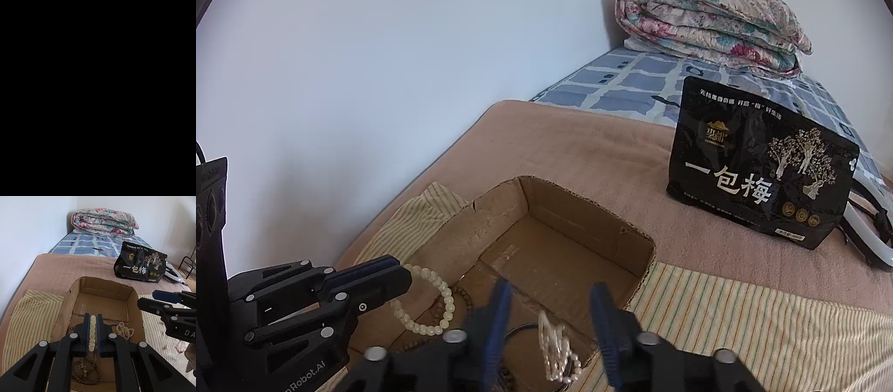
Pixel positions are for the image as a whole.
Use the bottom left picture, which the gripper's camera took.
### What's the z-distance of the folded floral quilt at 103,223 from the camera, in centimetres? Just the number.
83.4

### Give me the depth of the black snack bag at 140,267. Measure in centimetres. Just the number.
36.8

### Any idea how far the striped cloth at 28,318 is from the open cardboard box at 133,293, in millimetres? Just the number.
302

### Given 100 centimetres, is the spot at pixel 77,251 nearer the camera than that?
yes

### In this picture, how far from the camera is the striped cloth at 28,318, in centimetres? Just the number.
21.2

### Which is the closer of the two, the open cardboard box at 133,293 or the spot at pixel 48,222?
open cardboard box at 133,293

